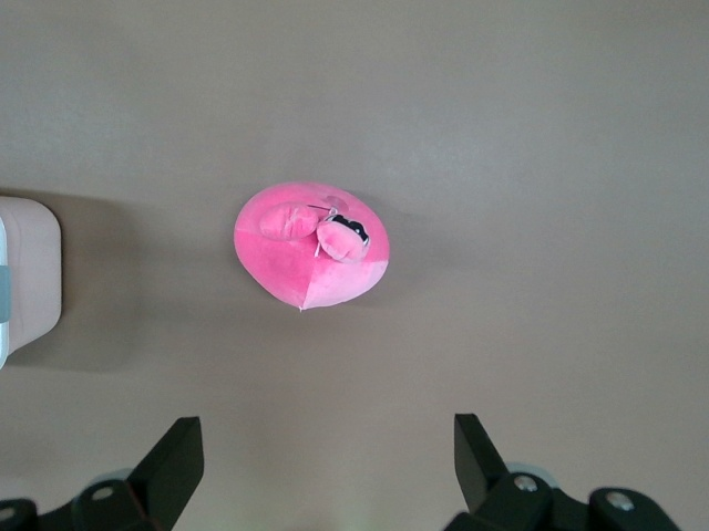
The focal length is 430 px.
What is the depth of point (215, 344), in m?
0.63
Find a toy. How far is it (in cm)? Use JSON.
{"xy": [311, 242], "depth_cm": 45.1}
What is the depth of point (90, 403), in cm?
64.4
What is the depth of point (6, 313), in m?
0.48
